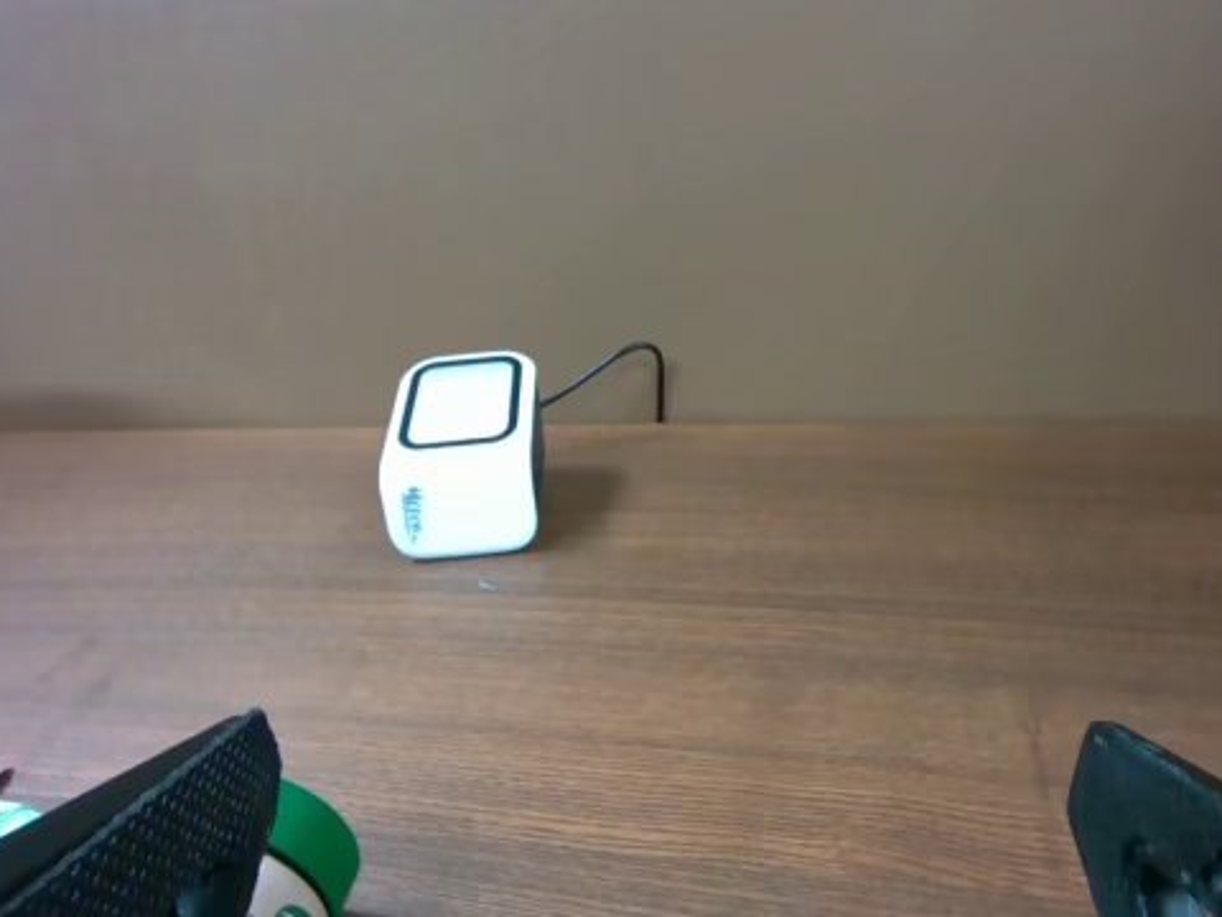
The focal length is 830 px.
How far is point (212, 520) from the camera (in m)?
0.564
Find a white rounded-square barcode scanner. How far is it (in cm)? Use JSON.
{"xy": [464, 449], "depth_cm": 48.4}
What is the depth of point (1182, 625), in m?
0.387
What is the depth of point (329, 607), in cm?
45.8
